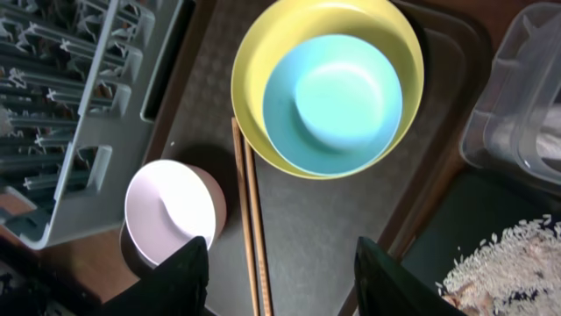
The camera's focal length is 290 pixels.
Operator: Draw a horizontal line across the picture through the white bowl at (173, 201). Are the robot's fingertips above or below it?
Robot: below
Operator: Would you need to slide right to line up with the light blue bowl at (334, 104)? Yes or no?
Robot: yes
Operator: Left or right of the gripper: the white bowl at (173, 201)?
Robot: left
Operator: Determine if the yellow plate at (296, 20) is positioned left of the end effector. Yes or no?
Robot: no
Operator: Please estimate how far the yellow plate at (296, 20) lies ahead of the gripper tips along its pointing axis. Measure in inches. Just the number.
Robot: 9.8
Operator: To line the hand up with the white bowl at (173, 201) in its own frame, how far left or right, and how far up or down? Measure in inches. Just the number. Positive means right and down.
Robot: (-5.2, 5.0)
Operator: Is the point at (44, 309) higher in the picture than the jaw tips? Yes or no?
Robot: no
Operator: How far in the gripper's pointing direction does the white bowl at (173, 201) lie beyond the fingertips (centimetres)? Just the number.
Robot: 22.7
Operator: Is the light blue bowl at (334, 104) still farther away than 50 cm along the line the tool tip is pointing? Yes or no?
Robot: no
